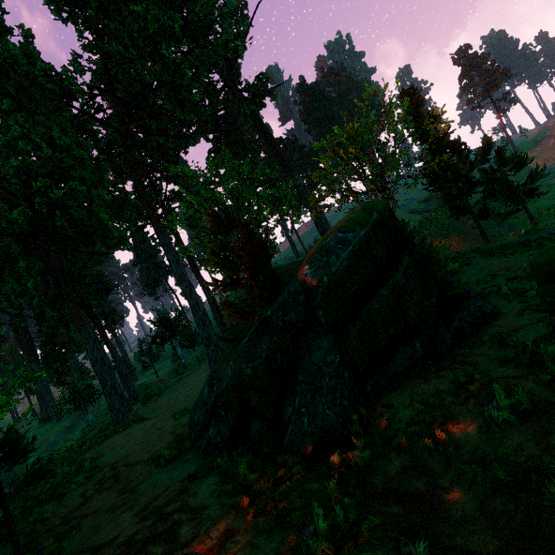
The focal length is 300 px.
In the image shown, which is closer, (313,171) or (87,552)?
(87,552)

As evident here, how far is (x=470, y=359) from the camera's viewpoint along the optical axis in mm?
6776

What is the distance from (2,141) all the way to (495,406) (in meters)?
25.3

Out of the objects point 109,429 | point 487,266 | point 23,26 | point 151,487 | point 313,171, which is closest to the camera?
point 151,487

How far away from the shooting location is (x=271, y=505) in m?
4.84

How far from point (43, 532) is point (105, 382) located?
10.6 m

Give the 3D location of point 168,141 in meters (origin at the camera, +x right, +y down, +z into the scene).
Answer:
(-10.58, -13.24, 29.57)

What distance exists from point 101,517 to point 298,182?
27.2 meters

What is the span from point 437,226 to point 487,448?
31.3m

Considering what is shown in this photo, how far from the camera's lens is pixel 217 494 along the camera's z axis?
5.80 m

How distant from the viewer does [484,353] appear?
674 cm

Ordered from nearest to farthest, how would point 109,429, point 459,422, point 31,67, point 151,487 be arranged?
point 459,422, point 151,487, point 109,429, point 31,67

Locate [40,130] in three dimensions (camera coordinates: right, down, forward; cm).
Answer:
(-1511, -937, 1968)

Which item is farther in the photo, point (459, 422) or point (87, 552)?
point (87, 552)

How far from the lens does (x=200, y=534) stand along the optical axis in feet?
16.1

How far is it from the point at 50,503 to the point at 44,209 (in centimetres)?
1680

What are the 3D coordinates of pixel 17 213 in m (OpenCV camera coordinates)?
(-15.82, -3.91, 18.73)

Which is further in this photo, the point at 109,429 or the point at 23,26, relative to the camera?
the point at 23,26

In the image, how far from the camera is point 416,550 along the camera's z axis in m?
3.30

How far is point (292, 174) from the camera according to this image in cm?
3145

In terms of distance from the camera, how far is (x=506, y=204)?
24844mm

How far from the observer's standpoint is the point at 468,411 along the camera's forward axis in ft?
15.8

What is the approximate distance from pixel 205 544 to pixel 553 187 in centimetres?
4572
